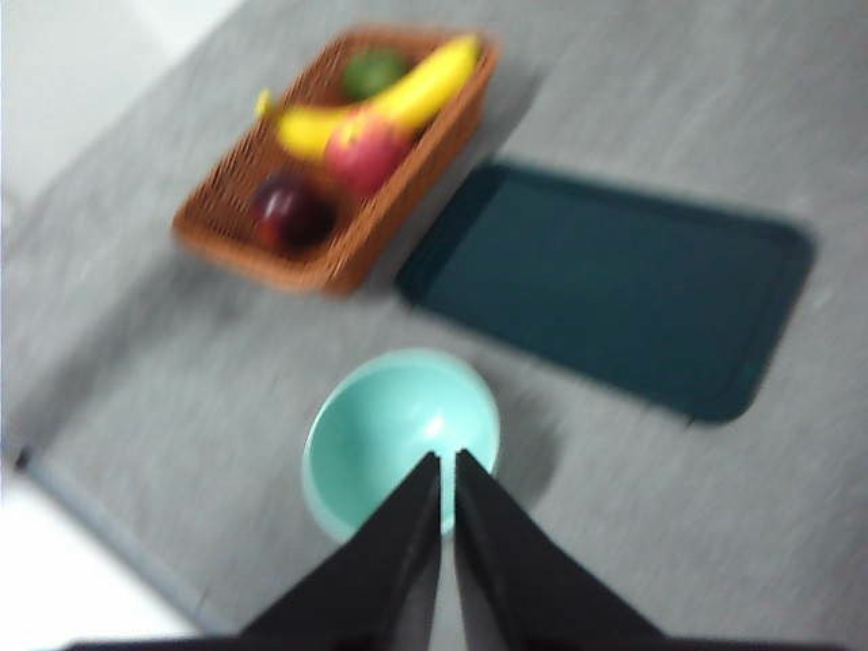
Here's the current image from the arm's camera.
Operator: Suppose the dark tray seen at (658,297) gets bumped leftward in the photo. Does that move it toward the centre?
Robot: yes
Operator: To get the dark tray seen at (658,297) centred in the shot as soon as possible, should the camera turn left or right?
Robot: right
